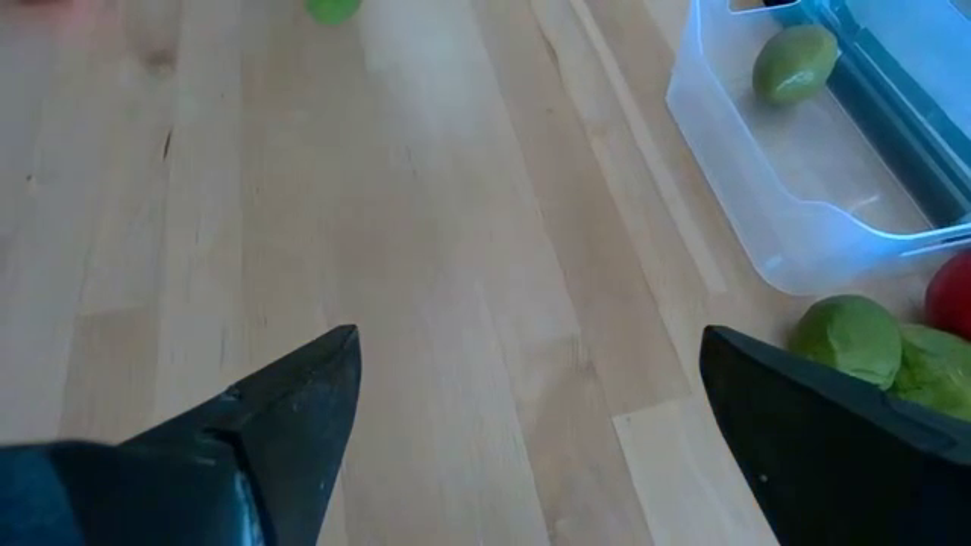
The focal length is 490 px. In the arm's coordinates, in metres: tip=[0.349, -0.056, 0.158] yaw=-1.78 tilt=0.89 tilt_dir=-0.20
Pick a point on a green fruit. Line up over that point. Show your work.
Green fruit: at (797, 55)
Spot straight below the gripper: (508, 472)
Gap right in the picture ~ 0.193 m
Gap up in the picture ~ 0.250 m
Picture right, in the arm's axes = (cos(yaw), sin(yaw)) = (cos(-1.78), sin(-1.78)) = (-0.208, -0.978)
Picture up, in the arm's axes = (-sin(yaw), cos(yaw)) = (0.978, -0.208)
Move = gap right * picture right + gap up * picture up = 0.193 * (-0.208, -0.978) + 0.250 * (0.978, -0.208) = (0.204, -0.241) m
New position = tip + move = (0.349, -0.056) + (0.204, -0.241) = (0.553, -0.297) m
Distance to move = sqrt(0.204**2 + (-0.241)**2) = 0.316 m
Lined up before moving (within 0.02 m)? 0.316 >= 0.02, so no
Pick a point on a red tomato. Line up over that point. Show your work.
Red tomato: at (942, 305)
Spot straight below the gripper: (508, 472)
Gap right in the picture ~ 0.230 m
Gap up in the picture ~ 0.078 m
Picture right, in the arm's axes = (cos(yaw), sin(yaw)) = (cos(-1.78), sin(-1.78)) = (-0.208, -0.978)
Picture up, in the arm's axes = (-sin(yaw), cos(yaw)) = (0.978, -0.208)
Move = gap right * picture right + gap up * picture up = 0.230 * (-0.208, -0.978) + 0.078 * (0.978, -0.208) = (0.028, -0.241) m
New position = tip + move = (0.349, -0.056) + (0.028, -0.241) = (0.377, -0.297) m
Distance to move = sqrt(0.028**2 + (-0.241)**2) = 0.243 m
Lined up before moving (within 0.02 m)? 0.243 >= 0.02, so no
